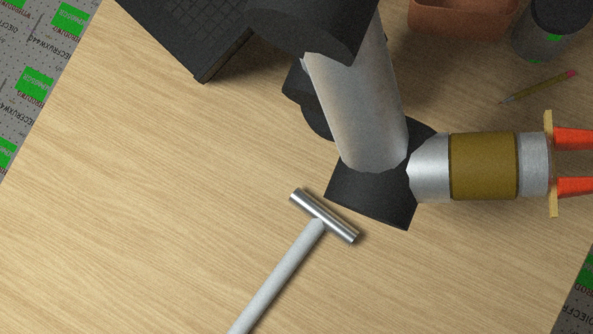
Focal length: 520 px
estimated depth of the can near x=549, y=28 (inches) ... 25.4
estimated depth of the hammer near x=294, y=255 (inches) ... 29.1
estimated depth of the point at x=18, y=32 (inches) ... 68.2
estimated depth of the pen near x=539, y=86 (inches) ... 28.9
